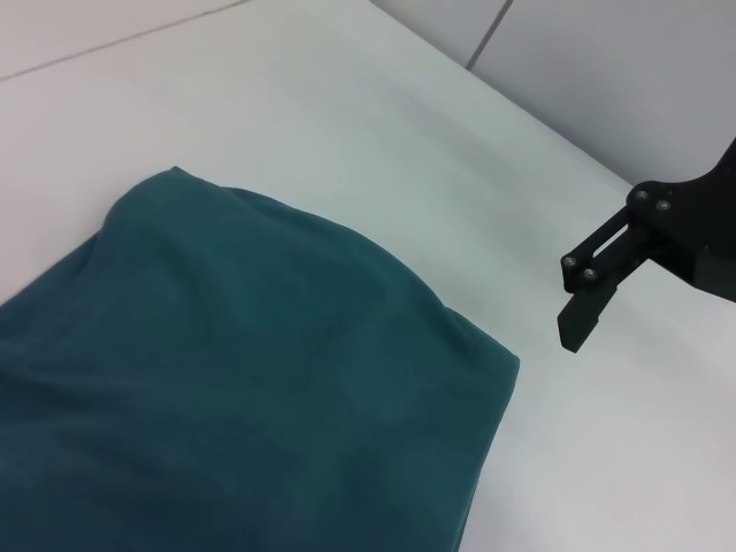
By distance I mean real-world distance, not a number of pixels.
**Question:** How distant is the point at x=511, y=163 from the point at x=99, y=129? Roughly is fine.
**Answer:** Approximately 36 centimetres

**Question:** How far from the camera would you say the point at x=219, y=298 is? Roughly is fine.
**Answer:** Approximately 32 centimetres

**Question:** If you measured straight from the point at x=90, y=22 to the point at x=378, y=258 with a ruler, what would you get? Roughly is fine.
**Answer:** Approximately 29 centimetres

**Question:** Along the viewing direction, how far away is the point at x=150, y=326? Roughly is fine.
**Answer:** Approximately 30 centimetres

